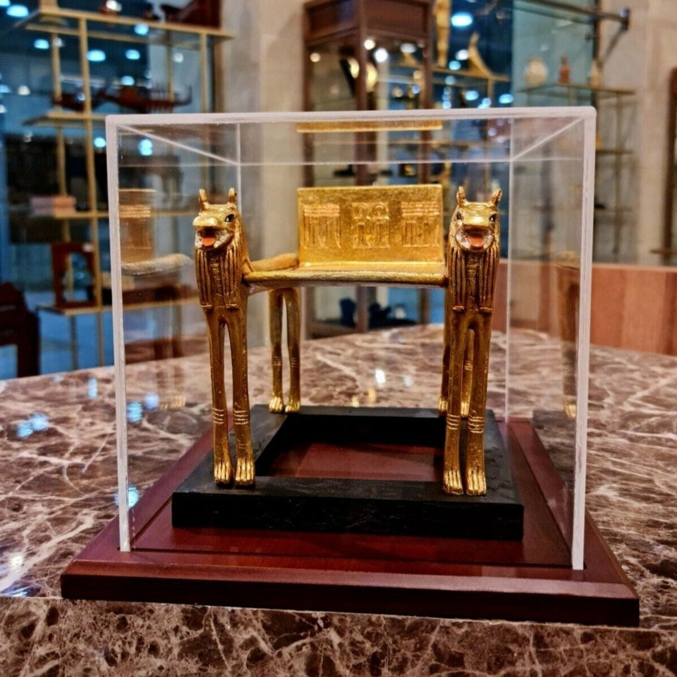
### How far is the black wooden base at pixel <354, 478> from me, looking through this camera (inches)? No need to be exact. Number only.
20

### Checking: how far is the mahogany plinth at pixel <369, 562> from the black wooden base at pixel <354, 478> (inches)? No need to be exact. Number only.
2

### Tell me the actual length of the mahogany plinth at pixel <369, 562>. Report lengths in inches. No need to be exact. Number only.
8

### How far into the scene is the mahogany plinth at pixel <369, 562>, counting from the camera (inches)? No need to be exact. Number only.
18

